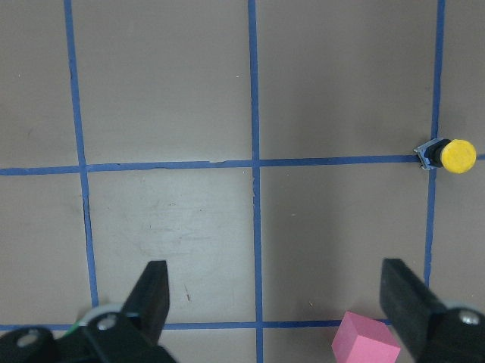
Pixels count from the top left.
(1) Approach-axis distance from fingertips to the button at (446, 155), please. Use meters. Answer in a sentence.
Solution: Projected onto the approach axis, the distance from the fingertips to the button at (446, 155) comes to 0.256 meters.
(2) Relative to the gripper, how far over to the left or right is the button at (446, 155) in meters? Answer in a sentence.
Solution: Relative to the jaws, the side-to-side position of the button at (446, 155) is 0.208 meters right.
